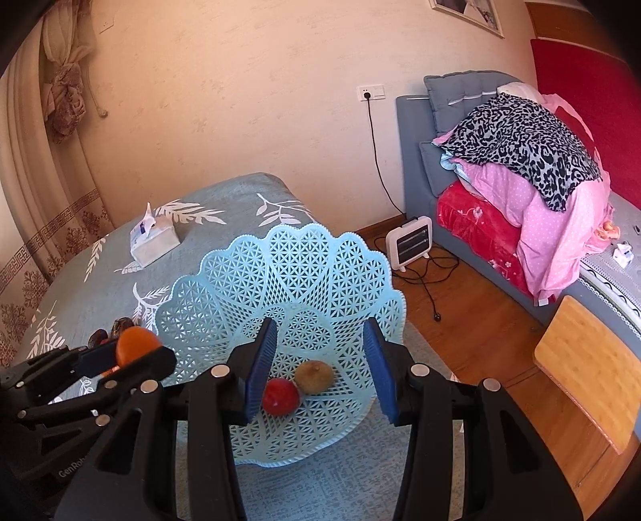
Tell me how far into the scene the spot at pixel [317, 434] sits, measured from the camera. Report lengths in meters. Depth: 0.119 meters.
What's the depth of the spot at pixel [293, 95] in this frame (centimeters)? The depth is 101.5 centimeters.
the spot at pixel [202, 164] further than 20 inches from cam yes
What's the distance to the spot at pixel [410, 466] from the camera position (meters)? It's about 0.041 meters away.
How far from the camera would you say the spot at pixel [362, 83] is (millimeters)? Close to 1082 millimeters.
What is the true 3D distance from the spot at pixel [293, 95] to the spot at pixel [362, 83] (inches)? They're about 16.2 inches apart.
